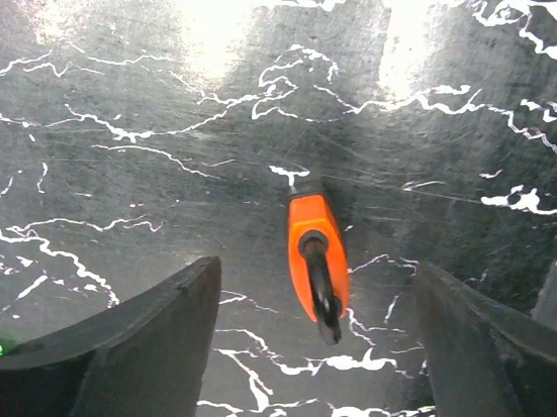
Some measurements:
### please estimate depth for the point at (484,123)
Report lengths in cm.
About 18 centimetres from the camera.

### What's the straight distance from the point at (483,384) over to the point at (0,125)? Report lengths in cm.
roughly 19 centimetres

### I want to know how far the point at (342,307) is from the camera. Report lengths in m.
Around 0.16 metres.

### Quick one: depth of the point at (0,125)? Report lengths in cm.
I'd estimate 18 centimetres.

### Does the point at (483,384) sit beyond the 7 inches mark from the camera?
No

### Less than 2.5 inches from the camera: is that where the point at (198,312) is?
No

